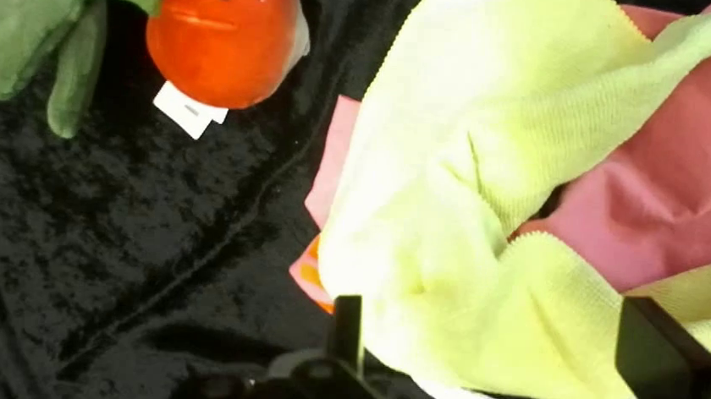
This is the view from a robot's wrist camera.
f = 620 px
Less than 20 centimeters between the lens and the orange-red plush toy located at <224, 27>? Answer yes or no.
No

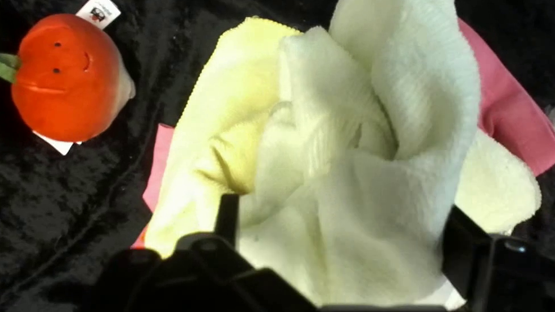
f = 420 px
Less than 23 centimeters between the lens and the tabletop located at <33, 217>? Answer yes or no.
No

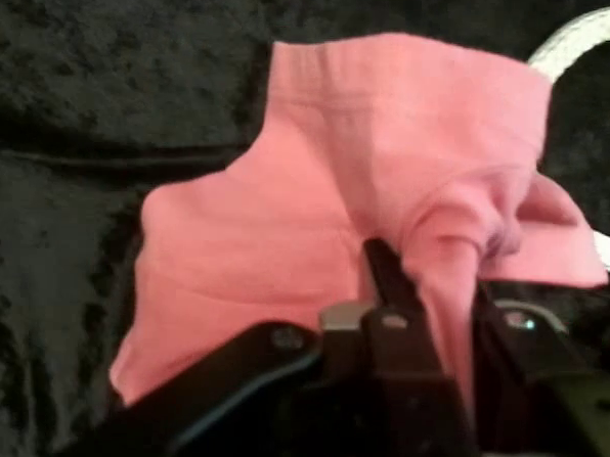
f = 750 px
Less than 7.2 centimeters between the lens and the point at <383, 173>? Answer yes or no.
No

